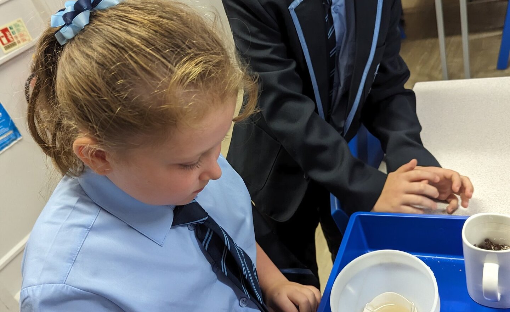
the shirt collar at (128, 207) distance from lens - 0.67 m
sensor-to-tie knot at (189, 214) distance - 0.71 m
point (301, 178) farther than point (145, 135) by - 0.34 m
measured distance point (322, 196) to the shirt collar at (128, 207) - 0.44 m
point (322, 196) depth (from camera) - 1.03 m
